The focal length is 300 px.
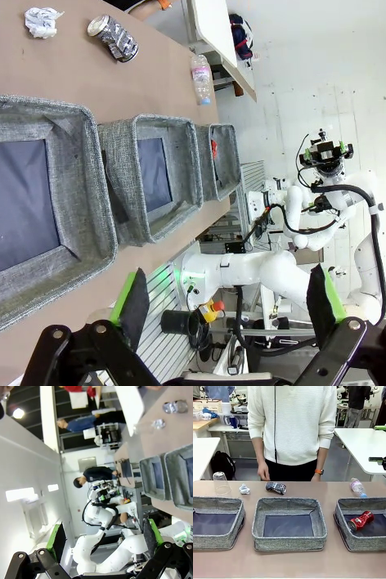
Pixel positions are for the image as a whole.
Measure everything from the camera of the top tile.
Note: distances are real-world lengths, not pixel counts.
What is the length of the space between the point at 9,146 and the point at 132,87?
348 millimetres

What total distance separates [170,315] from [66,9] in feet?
2.869

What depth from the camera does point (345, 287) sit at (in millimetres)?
3474

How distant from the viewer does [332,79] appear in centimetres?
312.9

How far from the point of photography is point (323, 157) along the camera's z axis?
76.2cm

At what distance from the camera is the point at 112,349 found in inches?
3.35

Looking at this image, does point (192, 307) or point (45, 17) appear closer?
point (45, 17)

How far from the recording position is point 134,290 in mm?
124

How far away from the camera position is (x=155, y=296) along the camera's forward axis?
887 millimetres

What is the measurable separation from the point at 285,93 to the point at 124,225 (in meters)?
3.401

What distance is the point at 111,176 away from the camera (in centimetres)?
47.2

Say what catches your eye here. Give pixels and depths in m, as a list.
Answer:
- bare white wall (339, 71): 3.071 m

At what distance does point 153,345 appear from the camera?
0.828 m

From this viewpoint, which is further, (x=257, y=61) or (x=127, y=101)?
(x=257, y=61)

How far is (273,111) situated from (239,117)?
0.436m

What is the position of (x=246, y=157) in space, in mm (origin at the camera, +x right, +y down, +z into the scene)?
(680, -455, 3725)

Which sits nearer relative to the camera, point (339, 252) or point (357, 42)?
point (357, 42)

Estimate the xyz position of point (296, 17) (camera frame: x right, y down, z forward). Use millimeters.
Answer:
(1023, -1797, 2526)
